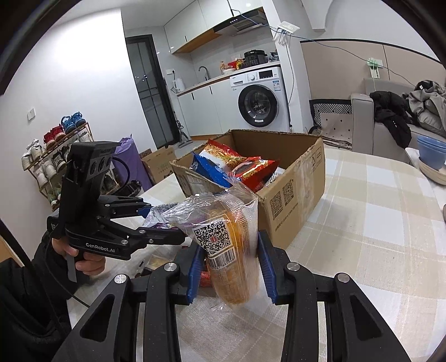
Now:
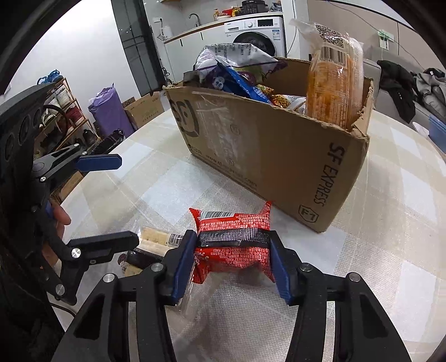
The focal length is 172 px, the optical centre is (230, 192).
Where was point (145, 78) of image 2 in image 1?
[160, 130]
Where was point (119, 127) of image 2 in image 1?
[136, 177]
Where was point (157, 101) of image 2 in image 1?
[172, 155]
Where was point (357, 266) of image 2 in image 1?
hidden
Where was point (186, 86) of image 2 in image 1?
[182, 167]
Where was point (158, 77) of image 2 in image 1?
[172, 129]
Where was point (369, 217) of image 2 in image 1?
[319, 250]
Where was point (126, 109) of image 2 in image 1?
[143, 160]
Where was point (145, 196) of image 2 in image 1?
hidden
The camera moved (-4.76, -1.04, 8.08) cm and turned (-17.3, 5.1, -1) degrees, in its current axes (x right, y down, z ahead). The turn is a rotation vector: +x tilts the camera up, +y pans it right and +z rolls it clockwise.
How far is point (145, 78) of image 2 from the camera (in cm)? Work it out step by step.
Match in image 1: (160, 130)
Lens distortion: too large to triangulate
Depth by eye ~ 240.1 cm
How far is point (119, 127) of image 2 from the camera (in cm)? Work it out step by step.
Match in image 1: (136, 177)
Lens distortion: too large to triangulate
Depth by eye ~ 123.7 cm
